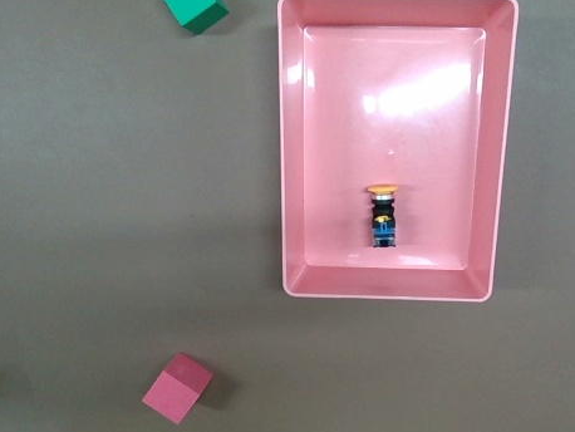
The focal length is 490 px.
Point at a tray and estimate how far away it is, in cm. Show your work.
Pixel: (290, 157)
Opposite edges: (280, 146), (504, 149)
Span in the image = √((504 − 280)² + (149 − 146)²) = 224 px
Real span ≈ 24.7 cm
Distance from the camera = focal length × real span ÷ span in the image = 490 × 24.7 ÷ 224 = 54.0 cm
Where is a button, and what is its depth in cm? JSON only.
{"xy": [383, 216], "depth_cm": 59.7}
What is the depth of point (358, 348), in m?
0.69
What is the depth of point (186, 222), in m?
0.65
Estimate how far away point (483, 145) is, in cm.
58.2
